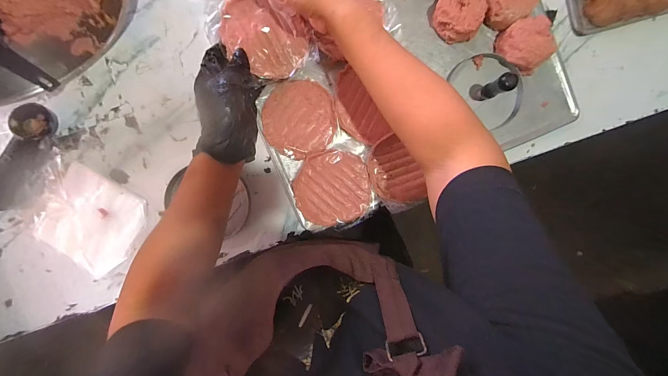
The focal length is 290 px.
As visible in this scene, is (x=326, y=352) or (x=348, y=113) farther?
(x=348, y=113)

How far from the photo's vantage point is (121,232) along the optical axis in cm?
42.7

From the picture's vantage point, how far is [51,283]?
429 mm

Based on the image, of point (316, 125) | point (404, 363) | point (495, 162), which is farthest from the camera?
point (316, 125)

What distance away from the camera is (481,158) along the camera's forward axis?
275mm

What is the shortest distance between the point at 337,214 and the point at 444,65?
27.1 cm

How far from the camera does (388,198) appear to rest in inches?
16.65

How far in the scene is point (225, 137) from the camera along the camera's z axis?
330mm

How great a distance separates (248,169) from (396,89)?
0.243 meters

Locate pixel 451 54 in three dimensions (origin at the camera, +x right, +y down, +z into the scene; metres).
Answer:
(0.173, -0.197, 0.427)

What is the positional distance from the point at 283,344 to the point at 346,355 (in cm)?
5.9

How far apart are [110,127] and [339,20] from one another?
1.192ft

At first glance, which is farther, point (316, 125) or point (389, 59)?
point (316, 125)

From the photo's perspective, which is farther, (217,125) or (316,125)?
(316,125)

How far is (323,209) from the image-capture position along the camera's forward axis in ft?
1.391

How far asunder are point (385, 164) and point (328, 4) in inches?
8.47

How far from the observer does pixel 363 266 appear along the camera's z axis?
11.55 inches

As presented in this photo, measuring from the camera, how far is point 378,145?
0.423 m

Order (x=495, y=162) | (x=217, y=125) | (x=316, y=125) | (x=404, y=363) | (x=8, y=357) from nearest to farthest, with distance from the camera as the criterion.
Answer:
(x=404, y=363), (x=495, y=162), (x=217, y=125), (x=316, y=125), (x=8, y=357)

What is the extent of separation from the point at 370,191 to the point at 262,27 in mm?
264

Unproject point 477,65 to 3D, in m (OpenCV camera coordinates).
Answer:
(0.210, -0.179, 0.424)

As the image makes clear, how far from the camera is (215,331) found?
0.268 metres

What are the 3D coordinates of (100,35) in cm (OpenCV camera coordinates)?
(-32.1, -20.9, 39.8)
